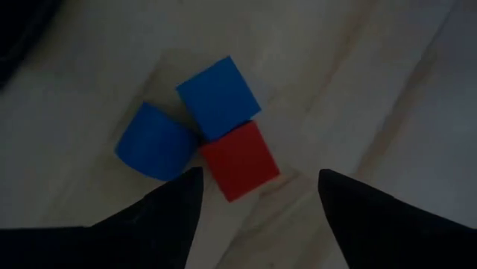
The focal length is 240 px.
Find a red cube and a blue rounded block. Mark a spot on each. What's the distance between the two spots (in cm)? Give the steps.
Red cube: pixel (240, 158), depth ~ 12.2 cm
Blue rounded block: pixel (155, 142), depth ~ 12.3 cm
Gap across the image ~ 4.4 cm
Depth gap = 12.3 - 12.2 = 0.1 cm
Straight-line distance = sqrt(gap across the image**2 + depth gap**2) = sqrt(4.4**2 + 0.1**2) = 4.4 cm
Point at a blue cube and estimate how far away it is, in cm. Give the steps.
Location: (218, 97)
Opposite edges: (202, 71), (235, 127)
Apparent size = sqrt((235 - 202)**2 + (127 - 71)**2) = 65 px
True size ~ 3.2 cm
Depth = focal length * true size / apparent size = 240 * 3.2 / 65 = 11.8 cm
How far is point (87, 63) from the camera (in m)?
0.14
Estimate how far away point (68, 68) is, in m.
0.14
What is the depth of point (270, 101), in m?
0.15
